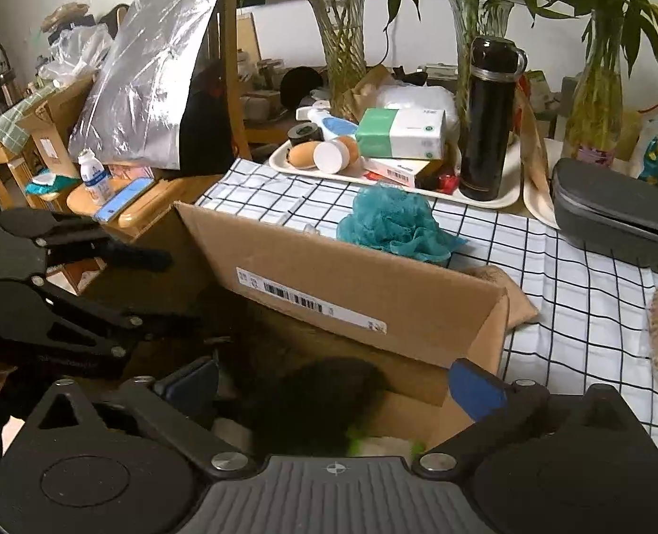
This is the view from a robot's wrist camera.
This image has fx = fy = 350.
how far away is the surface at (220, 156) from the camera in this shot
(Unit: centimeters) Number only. 79.2
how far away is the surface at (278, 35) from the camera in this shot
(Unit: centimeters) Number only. 115.6
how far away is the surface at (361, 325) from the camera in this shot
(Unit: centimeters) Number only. 24.1
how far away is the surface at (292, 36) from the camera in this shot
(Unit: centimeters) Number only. 113.3
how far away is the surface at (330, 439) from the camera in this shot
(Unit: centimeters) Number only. 26.0
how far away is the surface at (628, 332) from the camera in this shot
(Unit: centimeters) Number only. 29.7
